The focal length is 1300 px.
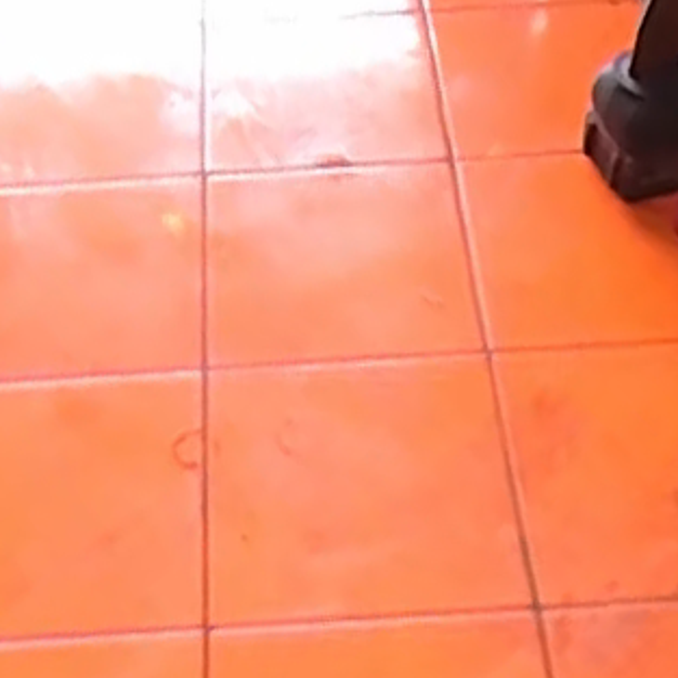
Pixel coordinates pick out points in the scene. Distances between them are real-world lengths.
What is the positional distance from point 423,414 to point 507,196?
220mm

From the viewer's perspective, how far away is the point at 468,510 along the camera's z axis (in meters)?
0.825

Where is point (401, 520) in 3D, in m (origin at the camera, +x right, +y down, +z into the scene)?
(0.039, 0.115, 0.823)

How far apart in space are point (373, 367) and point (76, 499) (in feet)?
0.725

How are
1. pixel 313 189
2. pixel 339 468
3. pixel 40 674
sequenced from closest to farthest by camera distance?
pixel 40 674 → pixel 339 468 → pixel 313 189

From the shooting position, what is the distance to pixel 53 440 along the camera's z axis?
0.866m

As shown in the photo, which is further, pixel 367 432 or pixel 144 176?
pixel 144 176

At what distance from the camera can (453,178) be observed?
1019mm

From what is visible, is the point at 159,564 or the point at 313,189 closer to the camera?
the point at 159,564

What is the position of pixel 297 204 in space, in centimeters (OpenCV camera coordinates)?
(-3.2, -10.3, 99.8)

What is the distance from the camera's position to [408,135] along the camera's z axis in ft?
3.405

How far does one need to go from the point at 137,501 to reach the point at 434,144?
391 mm

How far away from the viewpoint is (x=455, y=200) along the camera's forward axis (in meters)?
0.999

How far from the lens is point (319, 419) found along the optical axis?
0.875 metres

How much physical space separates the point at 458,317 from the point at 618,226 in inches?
6.35

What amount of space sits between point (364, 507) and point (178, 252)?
32.7cm

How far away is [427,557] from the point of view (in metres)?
0.806

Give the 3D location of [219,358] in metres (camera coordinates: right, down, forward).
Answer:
(-0.083, 0.014, 0.906)

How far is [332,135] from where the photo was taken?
3.379ft

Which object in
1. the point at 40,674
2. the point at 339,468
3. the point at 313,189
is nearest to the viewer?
the point at 40,674

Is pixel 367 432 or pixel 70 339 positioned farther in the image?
pixel 70 339

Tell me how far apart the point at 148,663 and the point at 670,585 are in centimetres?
31.7

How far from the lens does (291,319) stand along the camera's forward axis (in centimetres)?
91.6
